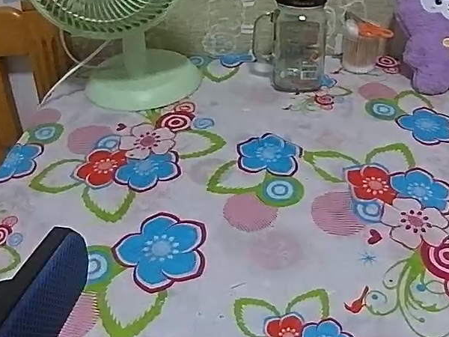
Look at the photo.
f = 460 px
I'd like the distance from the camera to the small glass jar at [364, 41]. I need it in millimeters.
697
